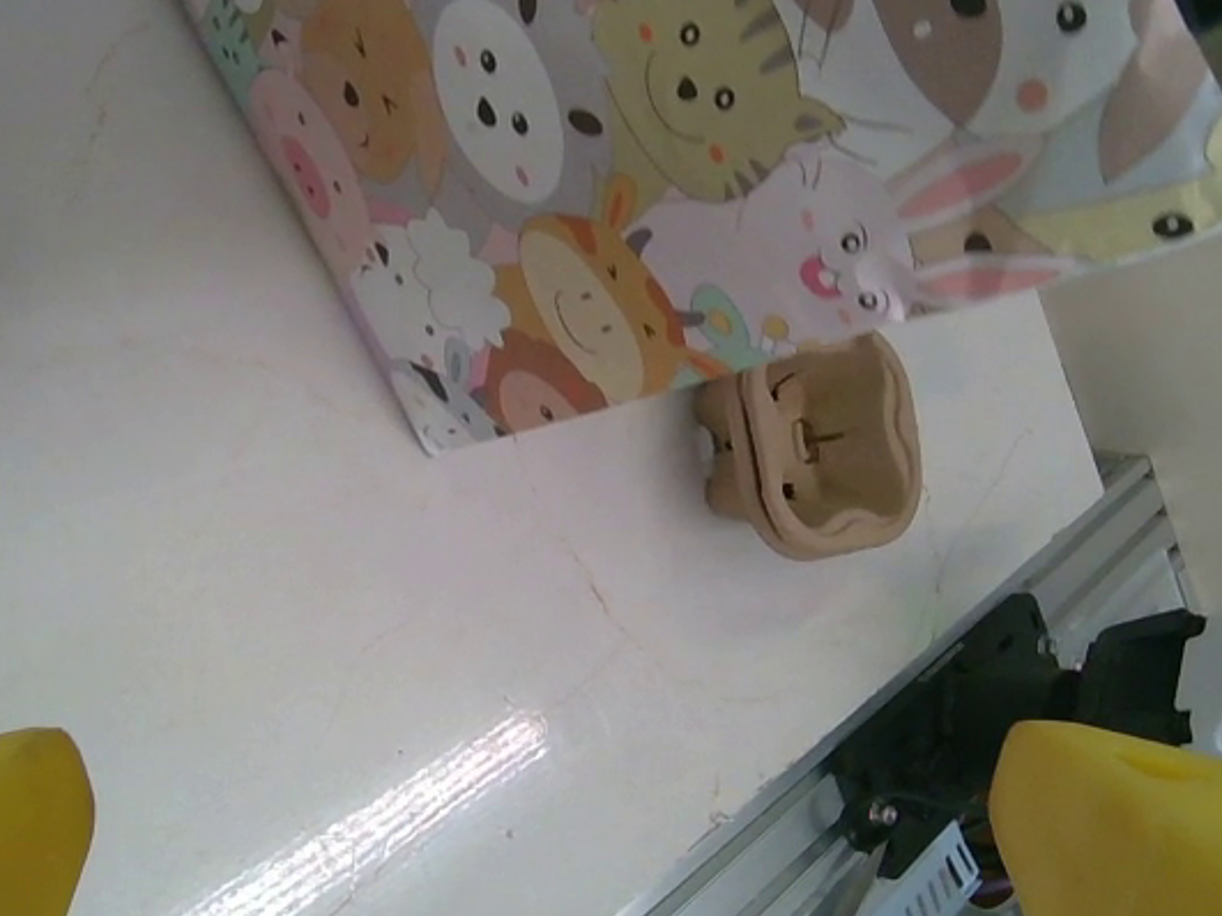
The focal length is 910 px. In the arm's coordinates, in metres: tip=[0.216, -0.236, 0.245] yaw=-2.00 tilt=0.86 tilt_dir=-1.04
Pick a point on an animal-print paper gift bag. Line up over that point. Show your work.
Animal-print paper gift bag: pixel (592, 139)
Where the gripper would land: (133, 688)
Error right in the image ~ 0.059 m
Error up in the image ~ 0.123 m
Image right, in the arm's axes = (cos(yaw), sin(yaw)) = (cos(-2.00), sin(-2.00)) = (-0.416, -0.909)
Image up, in the arm's axes = (-sin(yaw), cos(yaw)) = (0.909, -0.416)
Move = error right * image right + error up * image up = 0.059 * (-0.416, -0.909) + 0.123 * (0.909, -0.416) = (0.087, -0.105) m
Goal = tip + move = (0.216, -0.236) + (0.087, -0.105) = (0.303, -0.341) m
Distance to move = sqrt(0.087**2 + (-0.105)**2) = 0.136 m
Already lined up (within 0.02 m)? 0.136 >= 0.02, so no
